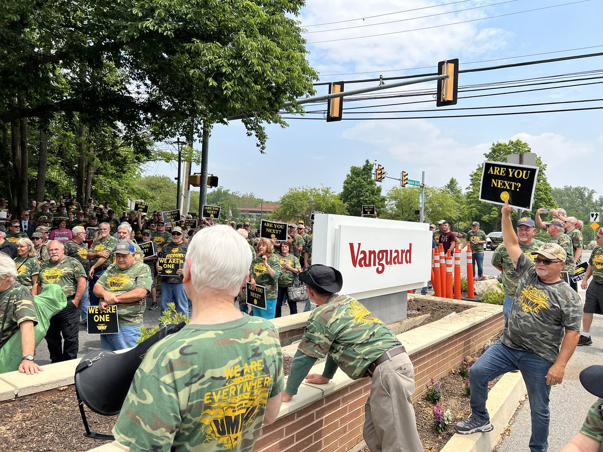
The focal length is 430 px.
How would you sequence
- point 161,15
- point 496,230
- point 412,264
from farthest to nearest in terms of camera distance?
point 496,230 > point 161,15 > point 412,264

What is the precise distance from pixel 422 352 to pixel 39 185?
20511mm

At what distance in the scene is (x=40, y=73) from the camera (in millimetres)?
12148

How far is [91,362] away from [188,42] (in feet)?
33.8

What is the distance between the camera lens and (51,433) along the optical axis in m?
3.28

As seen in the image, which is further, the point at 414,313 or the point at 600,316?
the point at 600,316

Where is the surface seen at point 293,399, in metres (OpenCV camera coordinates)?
(-0.06, 1.32, 3.31)

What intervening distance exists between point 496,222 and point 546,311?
63.0 m

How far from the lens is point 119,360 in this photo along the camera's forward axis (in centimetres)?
166

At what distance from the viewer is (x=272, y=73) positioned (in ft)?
36.1

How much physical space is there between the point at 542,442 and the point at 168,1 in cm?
1006

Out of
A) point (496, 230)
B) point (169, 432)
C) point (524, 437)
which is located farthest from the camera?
point (496, 230)

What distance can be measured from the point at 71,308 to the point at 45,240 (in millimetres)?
3465

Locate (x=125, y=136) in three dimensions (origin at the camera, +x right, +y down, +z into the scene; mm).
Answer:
(-6086, -3100, 15031)

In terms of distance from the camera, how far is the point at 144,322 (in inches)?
356

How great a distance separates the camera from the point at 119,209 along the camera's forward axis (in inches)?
1361

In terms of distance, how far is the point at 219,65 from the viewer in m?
9.91

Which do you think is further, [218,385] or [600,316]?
[600,316]

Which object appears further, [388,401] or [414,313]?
[414,313]

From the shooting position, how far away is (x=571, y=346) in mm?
3791

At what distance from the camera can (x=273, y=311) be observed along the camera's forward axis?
310 inches

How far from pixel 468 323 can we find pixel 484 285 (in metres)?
6.05

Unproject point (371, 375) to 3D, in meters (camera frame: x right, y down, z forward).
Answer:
(0.53, 1.14, 3.30)
